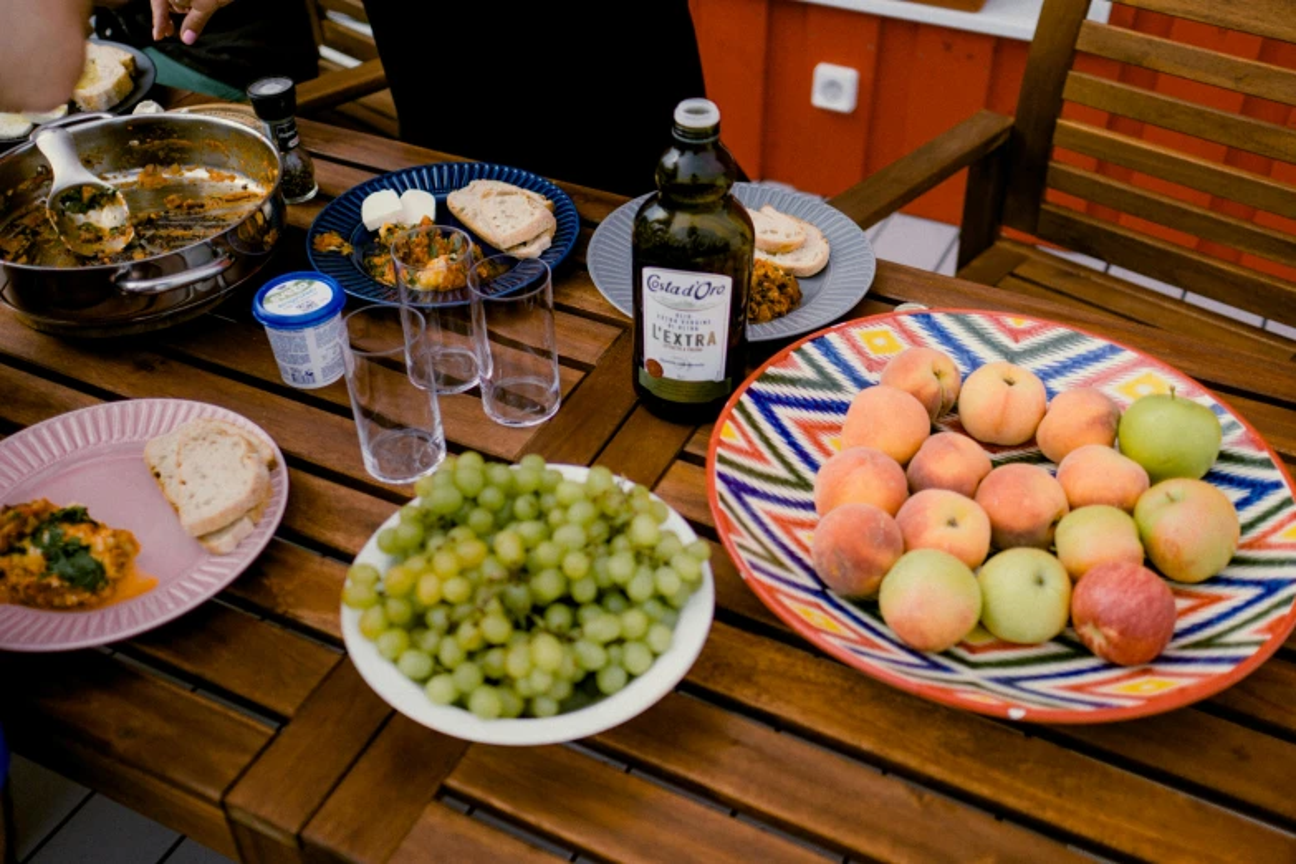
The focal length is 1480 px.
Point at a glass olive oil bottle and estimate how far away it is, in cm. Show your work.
Pixel: (691, 275)
Edges: (684, 421), (697, 100)
Size in the image = √((697 − 684)² + (421 − 100)²) = 321 px
Real size ≈ 23.8 cm
Distance = focal length × real size ÷ size in the image = 1480 × 23.8 ÷ 321 = 109.7 cm
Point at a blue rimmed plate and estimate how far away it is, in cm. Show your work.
Pixel: (815, 287)
Edges: (586, 254), (874, 267)
Size in the image = √((874 − 586)² + (267 − 254)²) = 288 px
Real size ≈ 26.3 cm
Distance = focal length × real size ÷ size in the image = 1480 × 26.3 ÷ 288 = 135.2 cm
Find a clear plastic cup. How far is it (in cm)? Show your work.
Pixel: (391, 396)
Edges: (373, 307), (409, 482)
Size in the image = √((409 − 373)² + (482 − 307)²) = 179 px
Real size ≈ 14.3 cm
Distance = focal length × real size ÷ size in the image = 1480 × 14.3 ÷ 179 = 118.2 cm
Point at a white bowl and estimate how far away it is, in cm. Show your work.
Pixel: (537, 727)
Edges: (368, 684), (699, 648)
Size in the image = √((699 − 368)² + (684 − 648)²) = 333 px
Real size ≈ 20.4 cm
Distance = focal length × real size ÷ size in the image = 1480 × 20.4 ÷ 333 = 90.7 cm
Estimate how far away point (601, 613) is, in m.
0.927
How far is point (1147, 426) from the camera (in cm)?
106.8
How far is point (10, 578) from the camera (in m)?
1.013
